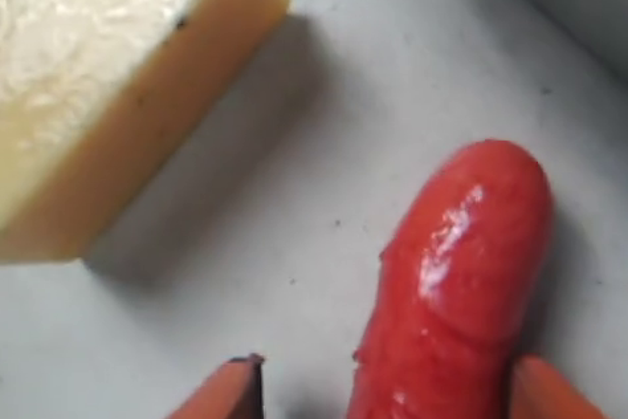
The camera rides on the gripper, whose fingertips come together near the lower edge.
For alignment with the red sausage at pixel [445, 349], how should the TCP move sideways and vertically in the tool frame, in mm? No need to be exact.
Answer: right by 10 mm, up by 17 mm
